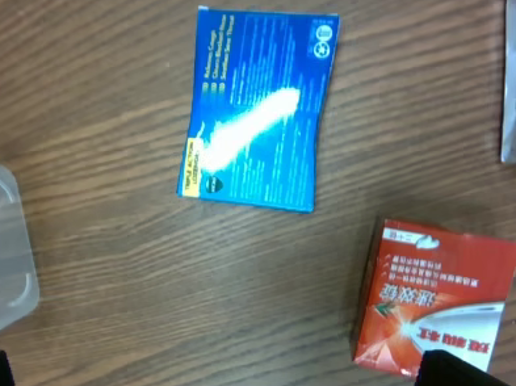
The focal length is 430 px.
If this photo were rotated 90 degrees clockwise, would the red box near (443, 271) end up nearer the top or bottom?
Bottom
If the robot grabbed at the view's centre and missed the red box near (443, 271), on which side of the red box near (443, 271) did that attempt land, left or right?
Left
